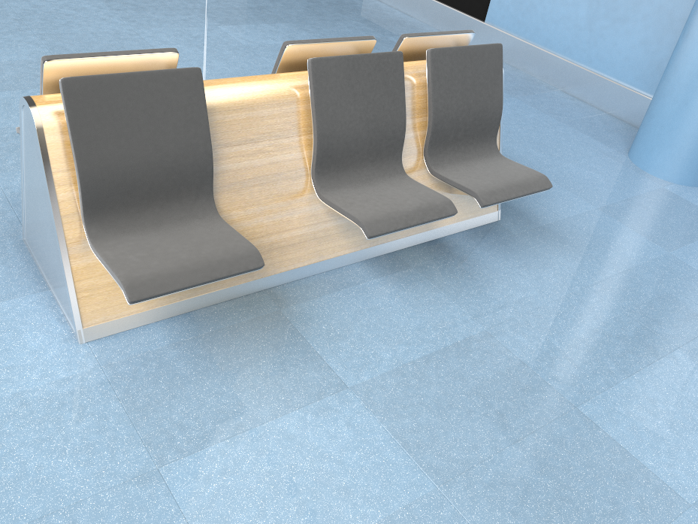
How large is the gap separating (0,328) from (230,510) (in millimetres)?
1135

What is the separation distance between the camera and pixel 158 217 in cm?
244

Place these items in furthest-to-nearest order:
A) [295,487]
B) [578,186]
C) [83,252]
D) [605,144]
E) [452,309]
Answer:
1. [605,144]
2. [578,186]
3. [452,309]
4. [83,252]
5. [295,487]

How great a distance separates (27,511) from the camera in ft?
6.11

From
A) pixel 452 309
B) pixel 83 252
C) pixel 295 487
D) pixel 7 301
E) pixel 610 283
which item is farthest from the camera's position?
pixel 610 283

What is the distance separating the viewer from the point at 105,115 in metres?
2.22

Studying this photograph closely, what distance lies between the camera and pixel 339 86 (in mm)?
2760

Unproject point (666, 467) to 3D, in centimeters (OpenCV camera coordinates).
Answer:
(113, 73, 239)

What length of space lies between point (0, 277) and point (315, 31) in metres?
4.13

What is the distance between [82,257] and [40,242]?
36cm

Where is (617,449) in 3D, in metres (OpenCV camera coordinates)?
(0.98, 0.68, 2.43)

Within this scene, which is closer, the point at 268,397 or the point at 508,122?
the point at 268,397

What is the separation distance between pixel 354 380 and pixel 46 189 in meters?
1.27

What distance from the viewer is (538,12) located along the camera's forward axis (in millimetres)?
5759

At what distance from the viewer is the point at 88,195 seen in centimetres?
225

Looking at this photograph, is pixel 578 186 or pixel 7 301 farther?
pixel 578 186

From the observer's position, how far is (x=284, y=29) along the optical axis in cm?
588

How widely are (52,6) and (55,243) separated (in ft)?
12.8

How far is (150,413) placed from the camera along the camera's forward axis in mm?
2214

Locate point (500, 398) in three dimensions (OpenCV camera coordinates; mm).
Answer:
(577, 520, 2542)

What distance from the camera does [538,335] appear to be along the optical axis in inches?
114

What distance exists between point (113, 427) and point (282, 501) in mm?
600
